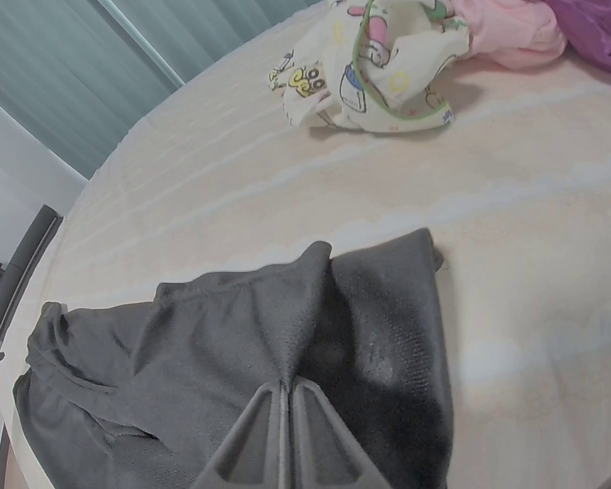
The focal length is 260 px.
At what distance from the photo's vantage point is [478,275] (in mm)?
108

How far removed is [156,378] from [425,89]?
0.843 ft

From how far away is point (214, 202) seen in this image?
247mm

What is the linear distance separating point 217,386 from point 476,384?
0.121 metres

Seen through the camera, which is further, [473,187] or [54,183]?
[54,183]

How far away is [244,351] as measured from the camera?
0.413ft

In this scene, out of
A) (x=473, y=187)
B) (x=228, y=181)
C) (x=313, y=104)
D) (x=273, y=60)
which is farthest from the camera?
(x=273, y=60)

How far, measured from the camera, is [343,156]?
194 mm

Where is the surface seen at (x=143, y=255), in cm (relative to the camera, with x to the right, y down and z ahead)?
(-18.6, 1.2, 26.7)

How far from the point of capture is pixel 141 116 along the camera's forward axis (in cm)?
151.6

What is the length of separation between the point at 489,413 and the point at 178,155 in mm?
486

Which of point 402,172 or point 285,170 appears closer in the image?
point 402,172

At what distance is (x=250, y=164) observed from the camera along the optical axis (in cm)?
25.3

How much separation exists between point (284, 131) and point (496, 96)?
0.635 feet

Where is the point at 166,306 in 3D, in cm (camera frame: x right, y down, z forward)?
(-10.3, 4.6, 17.5)

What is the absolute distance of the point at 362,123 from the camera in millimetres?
167

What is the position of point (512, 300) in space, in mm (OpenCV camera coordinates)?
(89, 23, 95)

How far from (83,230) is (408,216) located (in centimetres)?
72.8

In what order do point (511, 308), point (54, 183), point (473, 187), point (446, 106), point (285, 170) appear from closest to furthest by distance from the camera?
point (511, 308)
point (473, 187)
point (446, 106)
point (285, 170)
point (54, 183)

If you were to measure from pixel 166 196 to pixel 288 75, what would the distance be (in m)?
0.224

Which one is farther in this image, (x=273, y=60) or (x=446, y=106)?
(x=273, y=60)

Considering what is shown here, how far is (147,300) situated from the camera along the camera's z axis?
21.4cm

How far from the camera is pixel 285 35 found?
595mm
